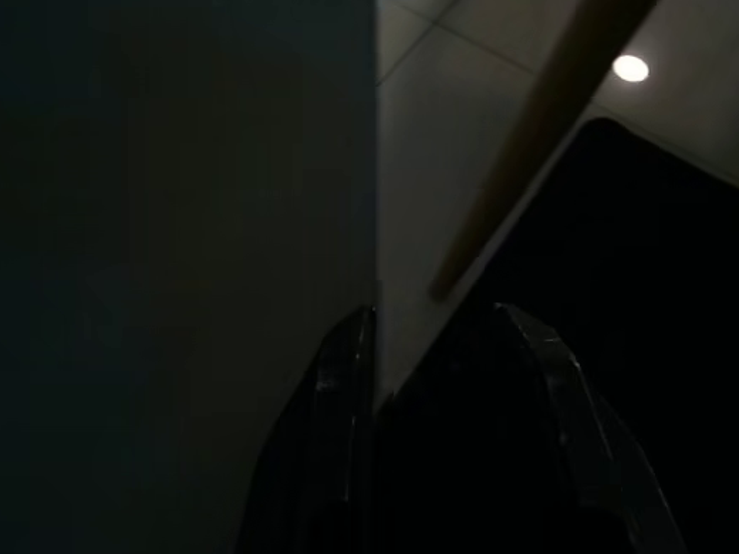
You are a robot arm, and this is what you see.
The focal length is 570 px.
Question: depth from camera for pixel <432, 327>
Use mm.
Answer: 766 mm

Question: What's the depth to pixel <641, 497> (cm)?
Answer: 6.7 cm

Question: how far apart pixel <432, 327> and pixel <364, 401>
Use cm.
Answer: 69.2 cm

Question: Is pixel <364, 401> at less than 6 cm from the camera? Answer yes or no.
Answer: No

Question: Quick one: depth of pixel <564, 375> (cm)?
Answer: 8.0 cm

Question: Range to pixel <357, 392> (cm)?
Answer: 7.9 cm

